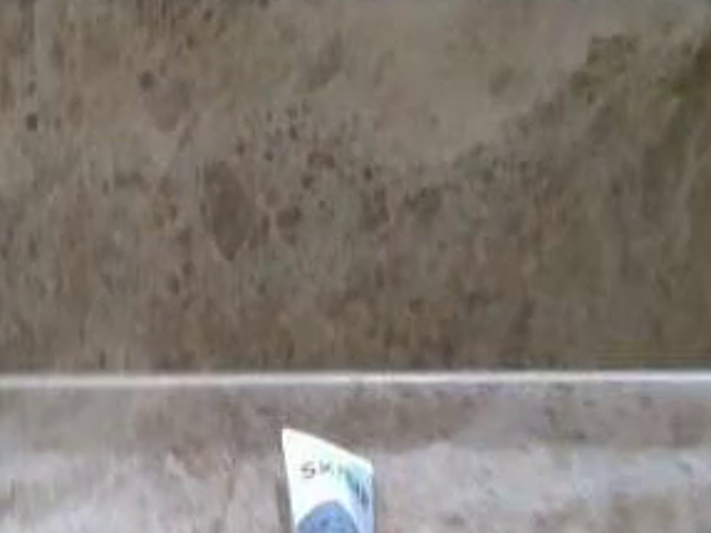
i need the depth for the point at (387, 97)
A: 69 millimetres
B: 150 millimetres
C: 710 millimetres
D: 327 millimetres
D
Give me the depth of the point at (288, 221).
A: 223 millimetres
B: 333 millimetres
B
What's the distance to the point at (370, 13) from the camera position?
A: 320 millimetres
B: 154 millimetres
A
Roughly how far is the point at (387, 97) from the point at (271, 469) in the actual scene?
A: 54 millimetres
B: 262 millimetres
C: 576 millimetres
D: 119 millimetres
D
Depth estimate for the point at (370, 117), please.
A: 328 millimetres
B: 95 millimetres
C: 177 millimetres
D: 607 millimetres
A
